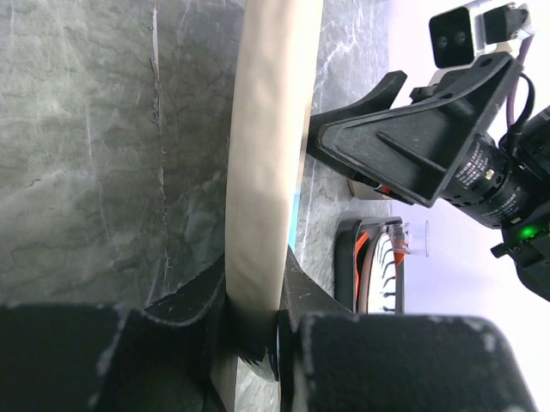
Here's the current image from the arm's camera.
Q1. Estimate the real-world distance between pixel x=307, y=302 and pixel x=200, y=318.
Options: 0.060 metres | 0.014 metres | 0.029 metres
A1. 0.029 metres

Q2. distance from camera to pixel x=455, y=300?
Options: 0.342 metres | 0.681 metres
A2. 0.681 metres

Q3. How far is pixel x=200, y=318 from where the picture was taken?
Options: 0.062 metres | 0.035 metres
A3. 0.062 metres

Q4. Answer this for the image: pixel x=307, y=302 closer to the camera than pixel x=456, y=110?
Options: Yes | No
A4. Yes

Q5. what is distance of pixel x=64, y=274 to the camera
Options: 0.046 metres | 0.028 metres | 0.074 metres | 0.120 metres
A5. 0.120 metres

Q6. Of pixel x=434, y=284 and pixel x=393, y=171, which lies nearer to the camera?
Options: pixel x=434, y=284 | pixel x=393, y=171
A6. pixel x=393, y=171

